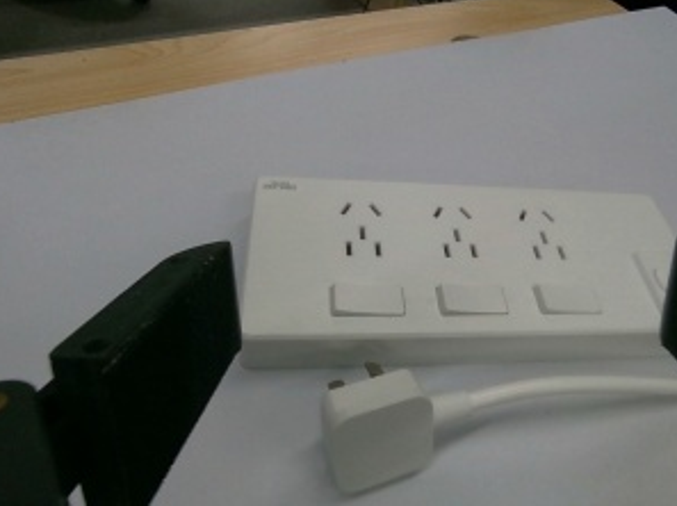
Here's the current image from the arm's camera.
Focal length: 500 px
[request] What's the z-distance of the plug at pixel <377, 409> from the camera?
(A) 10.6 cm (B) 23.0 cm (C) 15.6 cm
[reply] C
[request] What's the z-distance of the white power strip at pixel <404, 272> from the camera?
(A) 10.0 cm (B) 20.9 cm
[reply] B
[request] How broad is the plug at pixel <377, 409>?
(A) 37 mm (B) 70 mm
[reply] A
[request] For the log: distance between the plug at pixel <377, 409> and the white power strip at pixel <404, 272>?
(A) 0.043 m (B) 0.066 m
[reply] B
